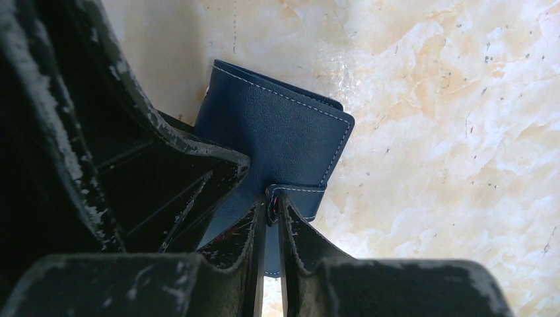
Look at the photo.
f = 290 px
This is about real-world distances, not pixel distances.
- spatial distance pixel (295, 197) to pixel (485, 100): 129 millimeters
- nearest pick (pixel (295, 197), pixel (461, 202)): Pixel (295, 197)
- pixel (277, 201) to pixel (201, 209) straight line: 41 millimeters
- distance from camera to pixel (484, 51): 160 millimeters
- camera range to pixel (277, 201): 142 millimeters
- pixel (485, 100) depth: 169 millimeters
